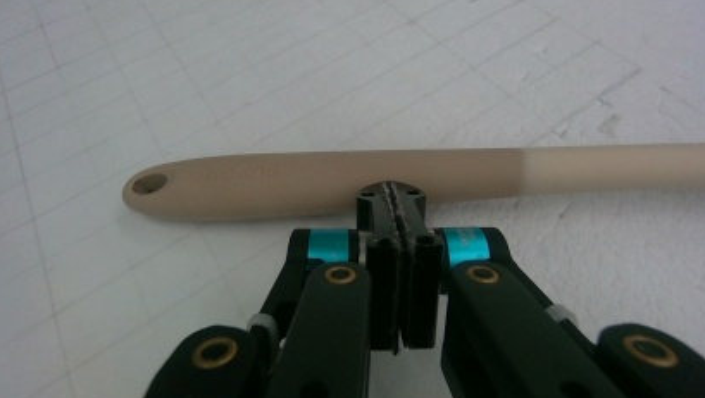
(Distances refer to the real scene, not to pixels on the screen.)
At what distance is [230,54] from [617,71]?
157 mm

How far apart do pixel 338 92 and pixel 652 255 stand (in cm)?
11.5

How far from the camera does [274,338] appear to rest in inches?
2.62

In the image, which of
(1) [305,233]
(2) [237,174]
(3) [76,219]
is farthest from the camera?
(3) [76,219]

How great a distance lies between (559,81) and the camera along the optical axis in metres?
0.142

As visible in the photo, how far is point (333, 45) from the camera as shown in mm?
162

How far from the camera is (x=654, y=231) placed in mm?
110

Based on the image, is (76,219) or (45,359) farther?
(76,219)

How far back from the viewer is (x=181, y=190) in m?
0.104

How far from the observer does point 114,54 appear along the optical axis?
0.559 feet

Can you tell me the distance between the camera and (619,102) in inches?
5.32

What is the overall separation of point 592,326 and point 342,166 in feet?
0.256

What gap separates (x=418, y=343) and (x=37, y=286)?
0.119 meters

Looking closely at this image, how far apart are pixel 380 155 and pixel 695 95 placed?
0.404 feet

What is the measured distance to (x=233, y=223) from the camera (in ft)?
0.399

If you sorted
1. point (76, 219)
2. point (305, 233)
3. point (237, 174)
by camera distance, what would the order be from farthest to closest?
point (76, 219)
point (237, 174)
point (305, 233)

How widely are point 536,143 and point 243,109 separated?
108 millimetres

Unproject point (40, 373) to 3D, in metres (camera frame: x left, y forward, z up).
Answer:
(0.087, 0.102, -0.048)

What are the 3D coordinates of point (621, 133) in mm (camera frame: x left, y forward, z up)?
(-92, 128, 22)

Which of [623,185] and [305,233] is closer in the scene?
[305,233]

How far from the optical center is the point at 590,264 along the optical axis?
107 millimetres

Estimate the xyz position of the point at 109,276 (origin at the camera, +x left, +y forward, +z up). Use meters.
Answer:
(0.076, 0.115, -0.024)
